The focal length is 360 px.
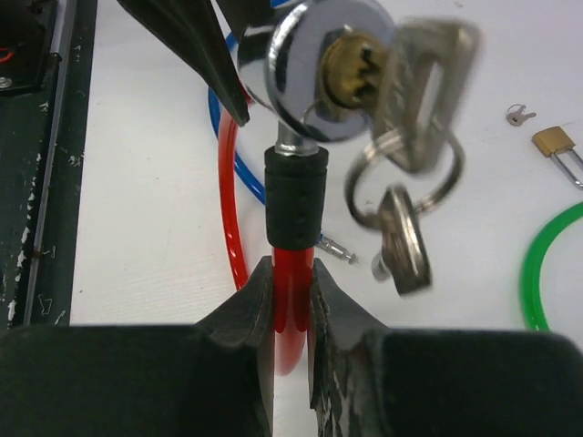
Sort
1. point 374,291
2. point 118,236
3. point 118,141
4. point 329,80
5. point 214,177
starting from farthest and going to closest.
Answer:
point 118,141
point 214,177
point 118,236
point 374,291
point 329,80

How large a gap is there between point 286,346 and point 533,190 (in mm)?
318

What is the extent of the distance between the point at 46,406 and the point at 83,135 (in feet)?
1.419

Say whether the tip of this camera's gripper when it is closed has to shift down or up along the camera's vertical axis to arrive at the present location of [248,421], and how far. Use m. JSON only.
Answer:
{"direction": "down", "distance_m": 0.021}

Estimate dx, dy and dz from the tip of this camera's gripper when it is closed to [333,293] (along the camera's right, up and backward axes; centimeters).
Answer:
(1.2, -0.2, 4.7)

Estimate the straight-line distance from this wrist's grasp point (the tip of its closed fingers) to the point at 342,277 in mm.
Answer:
154

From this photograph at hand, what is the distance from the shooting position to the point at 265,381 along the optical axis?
0.083 m

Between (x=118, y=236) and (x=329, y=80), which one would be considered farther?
(x=118, y=236)

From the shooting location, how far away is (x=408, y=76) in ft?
0.225

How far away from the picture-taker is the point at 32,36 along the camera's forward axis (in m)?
0.441

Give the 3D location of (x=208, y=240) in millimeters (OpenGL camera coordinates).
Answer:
(-76, -16, -314)

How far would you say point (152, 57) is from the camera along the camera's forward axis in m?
0.440

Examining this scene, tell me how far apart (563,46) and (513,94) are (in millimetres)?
119

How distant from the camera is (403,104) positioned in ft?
0.231

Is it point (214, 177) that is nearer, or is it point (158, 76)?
point (214, 177)

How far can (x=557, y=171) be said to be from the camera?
1.137ft

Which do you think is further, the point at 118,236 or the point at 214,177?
the point at 214,177

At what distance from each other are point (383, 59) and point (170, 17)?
108mm

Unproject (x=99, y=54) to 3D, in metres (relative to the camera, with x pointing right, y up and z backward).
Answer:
(-0.246, 0.213, -0.445)

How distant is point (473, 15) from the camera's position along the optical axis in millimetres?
473

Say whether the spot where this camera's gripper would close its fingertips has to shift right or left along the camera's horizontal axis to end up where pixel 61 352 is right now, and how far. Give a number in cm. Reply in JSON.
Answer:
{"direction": "left", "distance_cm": 2.1}

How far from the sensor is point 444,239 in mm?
311

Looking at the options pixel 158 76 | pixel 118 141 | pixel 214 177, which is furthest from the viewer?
pixel 158 76

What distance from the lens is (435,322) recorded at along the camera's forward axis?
0.907ft

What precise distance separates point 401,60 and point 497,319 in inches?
10.72

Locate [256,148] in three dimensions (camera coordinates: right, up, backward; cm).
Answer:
(-3.9, 7.6, -36.5)
